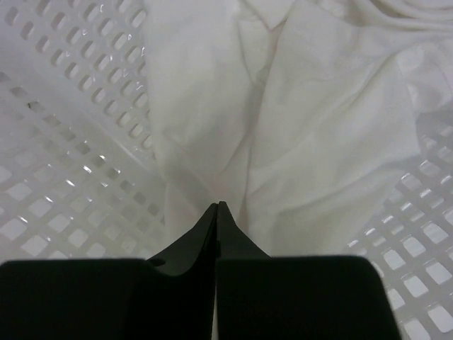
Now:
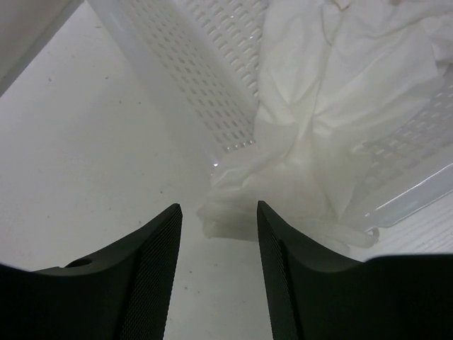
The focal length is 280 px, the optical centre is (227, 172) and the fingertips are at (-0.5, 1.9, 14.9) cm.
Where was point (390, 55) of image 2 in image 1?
[350, 111]
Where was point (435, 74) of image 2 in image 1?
[416, 151]
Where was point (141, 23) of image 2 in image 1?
out of view
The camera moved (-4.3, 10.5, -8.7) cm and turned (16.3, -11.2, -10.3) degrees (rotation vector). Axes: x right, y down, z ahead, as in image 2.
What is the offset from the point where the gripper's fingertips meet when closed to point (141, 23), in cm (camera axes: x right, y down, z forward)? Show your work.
Match in image 1: out of view, so can't triangulate
Depth ≈ 19.6 cm
Right of the camera ≈ -6.1 cm
Down from the camera ≈ -10.6 cm
From the fingertips = (right, down, depth) - fingertips = (-6.1, -10.6, 19.6) - (-0.5, 1.9, 14.9) = (-5.6, -12.5, 4.7) cm
Would closing now pinch that exact spot? no
